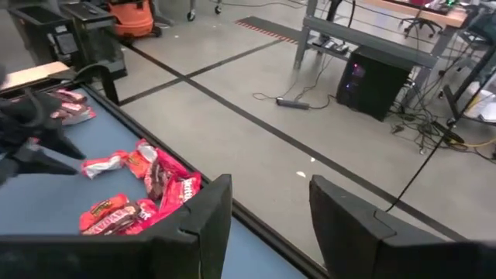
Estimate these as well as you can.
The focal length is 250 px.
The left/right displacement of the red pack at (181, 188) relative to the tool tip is 130 mm left.
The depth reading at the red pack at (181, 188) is 440 mm.
